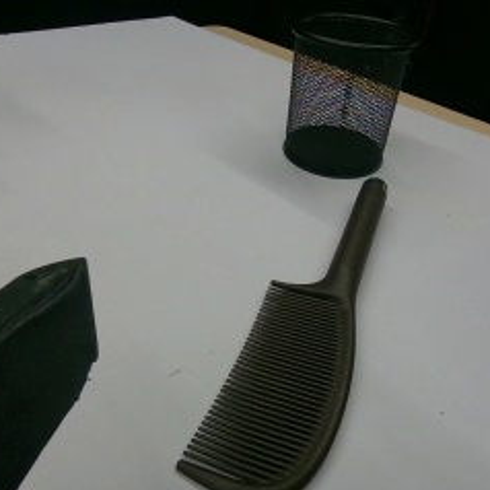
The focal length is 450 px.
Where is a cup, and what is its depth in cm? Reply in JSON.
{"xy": [355, 48], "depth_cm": 28.3}
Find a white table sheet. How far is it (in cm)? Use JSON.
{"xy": [48, 147], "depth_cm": 34.7}
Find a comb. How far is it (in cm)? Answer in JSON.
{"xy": [260, 445], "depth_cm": 17.4}
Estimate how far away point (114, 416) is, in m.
0.181
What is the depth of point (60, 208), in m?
0.286
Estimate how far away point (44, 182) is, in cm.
30.8
